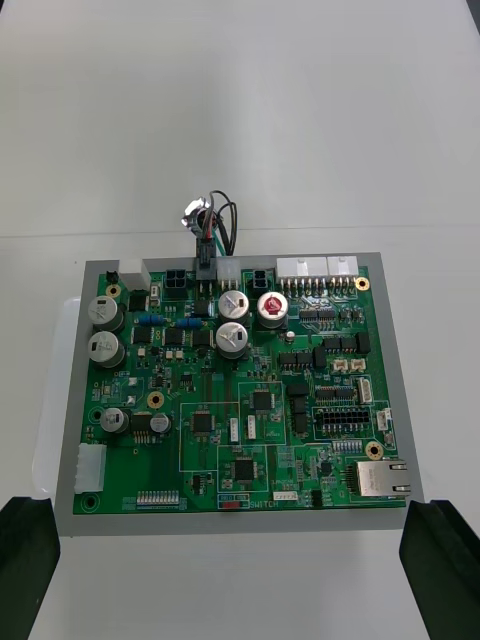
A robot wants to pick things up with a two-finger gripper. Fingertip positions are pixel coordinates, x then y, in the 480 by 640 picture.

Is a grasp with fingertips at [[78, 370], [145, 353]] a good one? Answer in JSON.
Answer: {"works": true}

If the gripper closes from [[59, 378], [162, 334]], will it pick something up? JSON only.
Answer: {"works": true}

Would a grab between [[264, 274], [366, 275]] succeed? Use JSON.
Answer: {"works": false, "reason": "blocked"}

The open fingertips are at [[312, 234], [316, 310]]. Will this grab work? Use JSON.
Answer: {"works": true}

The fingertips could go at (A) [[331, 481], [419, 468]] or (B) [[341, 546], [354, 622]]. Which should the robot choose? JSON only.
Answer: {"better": "A", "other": "misses"}

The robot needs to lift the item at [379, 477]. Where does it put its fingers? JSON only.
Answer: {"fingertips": [[372, 440], [383, 518]]}

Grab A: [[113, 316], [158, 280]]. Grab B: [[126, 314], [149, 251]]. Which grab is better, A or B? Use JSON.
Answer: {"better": "B", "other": "slips"}

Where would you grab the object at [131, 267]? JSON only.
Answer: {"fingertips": [[133, 307], [152, 259]]}

